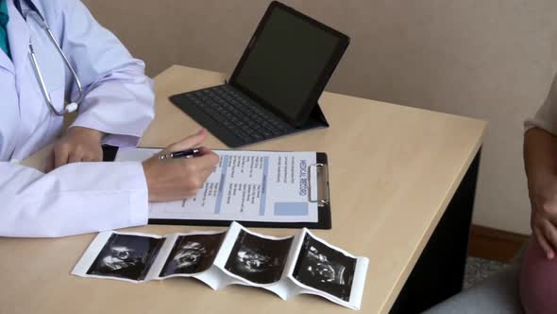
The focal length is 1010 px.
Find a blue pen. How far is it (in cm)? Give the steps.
Pixel: (181, 154)
Endpoints: (159, 157), (200, 151)
Size in the image = √((200 − 159)² + (157 − 151)²) = 41 px
Physical size ≈ 5.9 cm
Depth = focal length × physical size / size in the image = 1010 × 5.9 / 41 = 145.3 cm
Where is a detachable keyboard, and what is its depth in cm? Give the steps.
Pixel: (231, 115)
Endpoints: (173, 96), (292, 132)
Size in the image = √((292 − 173)² + (132 − 96)²) = 124 px
Physical size ≈ 19.6 cm
Depth = focal length × physical size / size in the image = 1010 × 19.6 / 124 = 159.6 cm
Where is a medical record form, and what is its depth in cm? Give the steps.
Pixel: (246, 188)
Endpoints: (114, 160), (316, 188)
Size in the image = √((316 − 114)² + (188 − 160)²) = 204 px
Physical size ≈ 28.1 cm
Depth = focal length × physical size / size in the image = 1010 × 28.1 / 204 = 139.1 cm
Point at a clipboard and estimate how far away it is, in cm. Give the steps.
Pixel: (311, 225)
Endpoints: (103, 159), (329, 202)
Size in the image = √((329 − 103)² + (202 − 159)²) = 230 px
Physical size ≈ 32.0 cm
Depth = focal length × physical size / size in the image = 1010 × 32.0 / 230 = 140.5 cm
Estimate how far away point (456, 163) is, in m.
1.466
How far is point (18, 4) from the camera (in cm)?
157.3
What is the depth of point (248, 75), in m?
1.664
